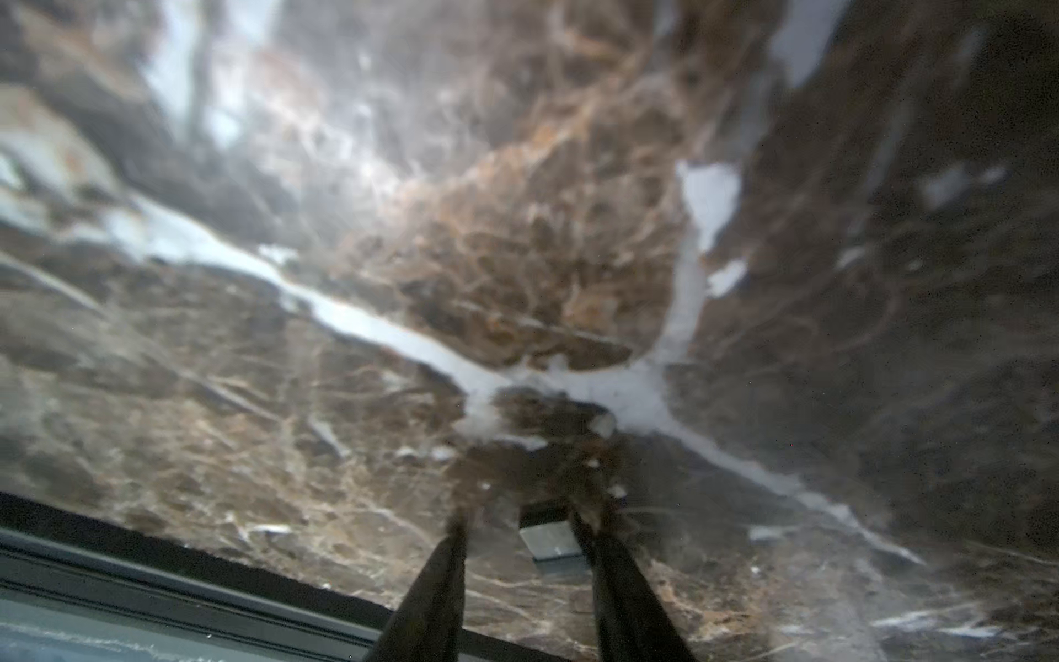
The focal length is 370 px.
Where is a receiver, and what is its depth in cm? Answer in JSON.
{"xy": [550, 542], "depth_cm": 8.8}
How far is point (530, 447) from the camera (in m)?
0.074
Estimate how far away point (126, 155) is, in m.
0.044
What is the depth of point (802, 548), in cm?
9.4
